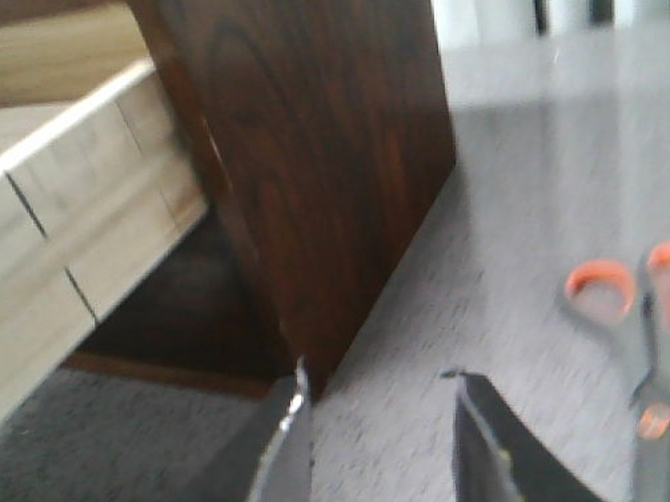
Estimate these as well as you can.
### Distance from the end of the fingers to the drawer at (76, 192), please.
Around 14.9 centimetres to the drawer at (76, 192).

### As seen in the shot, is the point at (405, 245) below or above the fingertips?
In the shot, the point at (405, 245) is above the fingertips.

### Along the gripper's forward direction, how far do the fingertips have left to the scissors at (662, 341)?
Roughly 16.1 centimetres.

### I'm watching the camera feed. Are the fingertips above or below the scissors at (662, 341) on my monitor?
The fingertips appear below the scissors at (662, 341) in the picture.

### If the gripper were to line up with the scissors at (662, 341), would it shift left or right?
Right, as far as I can tell.

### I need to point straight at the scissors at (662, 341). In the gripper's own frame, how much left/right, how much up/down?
You'd move 12.8 centimetres to the right and 7.4 centimetres down.

